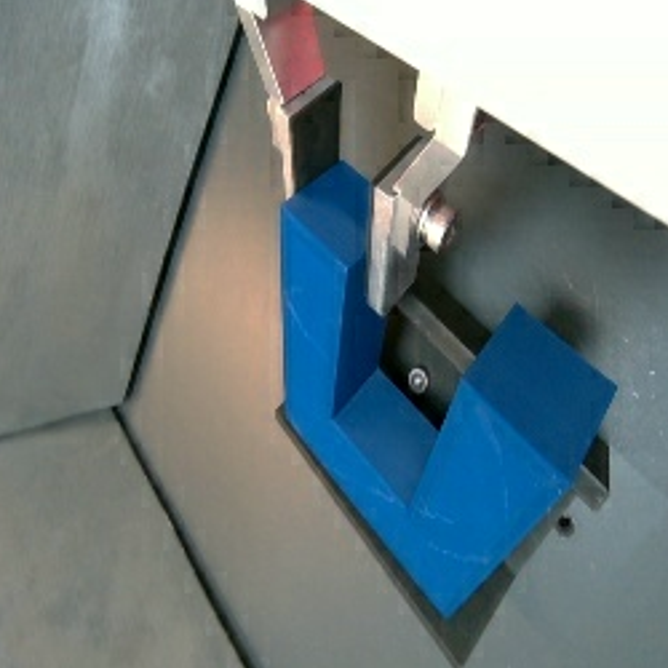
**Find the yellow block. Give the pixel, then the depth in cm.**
Yellow block not found

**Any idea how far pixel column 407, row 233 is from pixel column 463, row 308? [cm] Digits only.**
9.7

